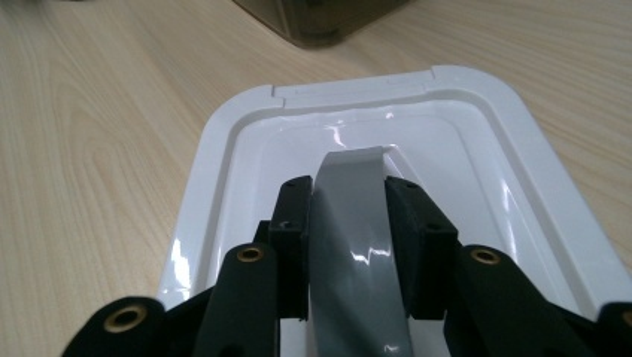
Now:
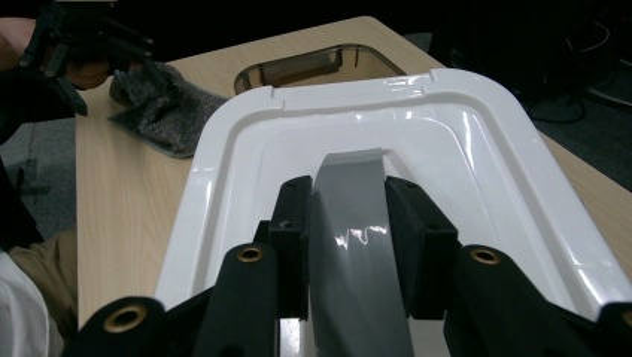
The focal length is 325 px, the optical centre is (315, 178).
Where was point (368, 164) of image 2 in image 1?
moved
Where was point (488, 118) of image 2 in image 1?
moved
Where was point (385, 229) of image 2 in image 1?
moved
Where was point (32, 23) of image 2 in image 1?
out of view
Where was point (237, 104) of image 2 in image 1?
moved
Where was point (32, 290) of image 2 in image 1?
out of view
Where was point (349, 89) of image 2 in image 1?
moved
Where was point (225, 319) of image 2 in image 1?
on the gripper
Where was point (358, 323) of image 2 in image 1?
moved
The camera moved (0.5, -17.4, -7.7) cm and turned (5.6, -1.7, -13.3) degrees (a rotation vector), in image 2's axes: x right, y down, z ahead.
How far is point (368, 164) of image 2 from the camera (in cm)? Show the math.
Same point in image 1: it moved, so can't triangulate
Depth: about 11.0 cm
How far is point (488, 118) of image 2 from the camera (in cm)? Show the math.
Same point in image 1: it moved, so can't triangulate
Depth: about 17.2 cm
